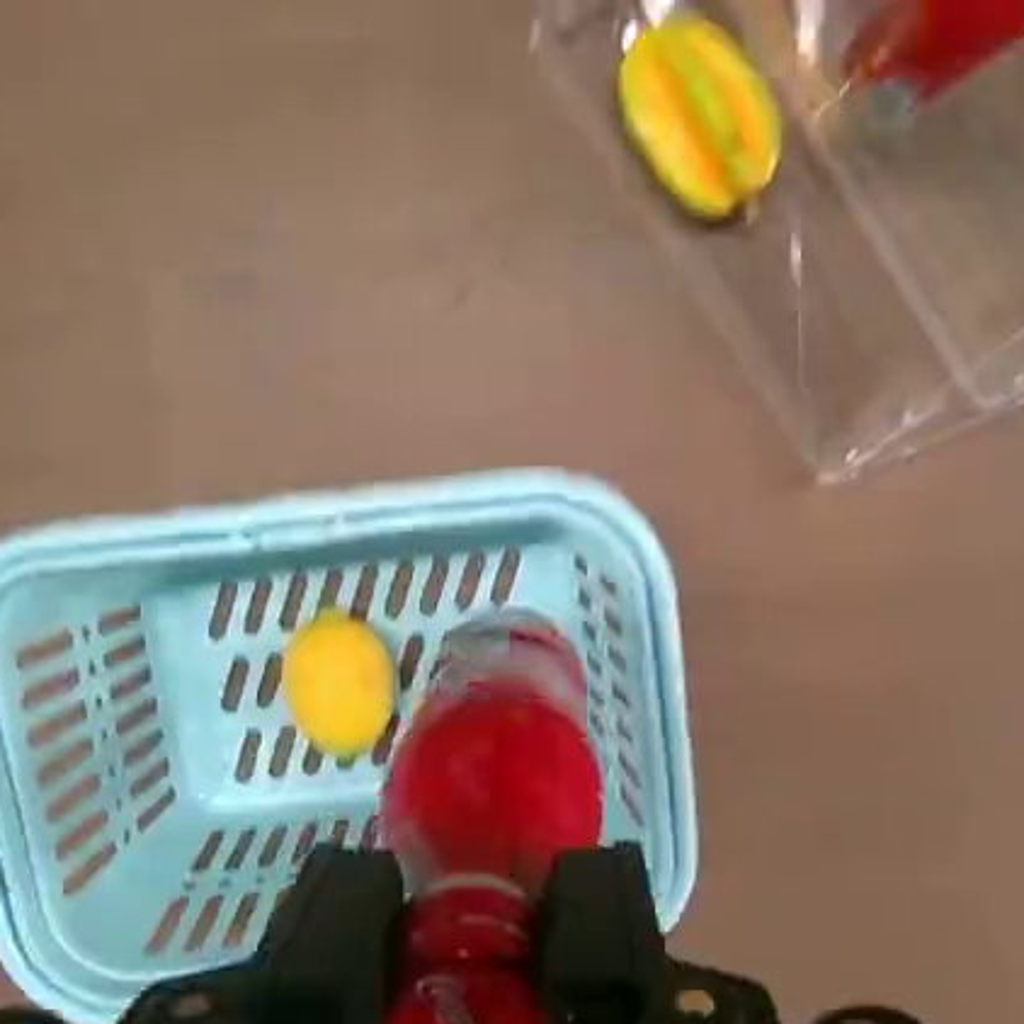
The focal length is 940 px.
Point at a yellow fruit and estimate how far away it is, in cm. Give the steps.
Position in the image: (700, 107)
Edge pixels: (643, 151), (760, 77)
Apparent size = √((760 - 643)² + (151 - 77)²) = 138 px
True size ≈ 7.1 cm
Depth = focal length · true size / apparent size = 940 · 7.1 / 138 = 48.4 cm
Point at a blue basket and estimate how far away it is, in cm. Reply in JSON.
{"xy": [144, 794], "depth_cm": 53.9}
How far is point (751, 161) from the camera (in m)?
0.496
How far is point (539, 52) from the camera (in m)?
0.534
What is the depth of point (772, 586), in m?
0.590
